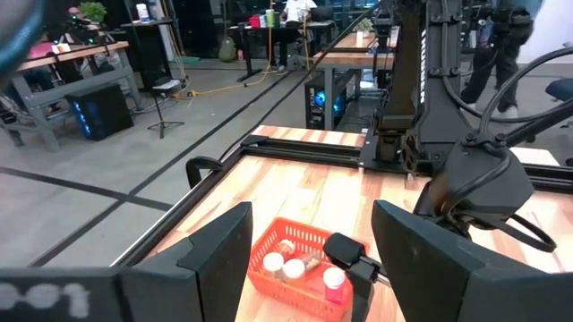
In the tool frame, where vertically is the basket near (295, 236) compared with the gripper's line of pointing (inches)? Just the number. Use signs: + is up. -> -8.3
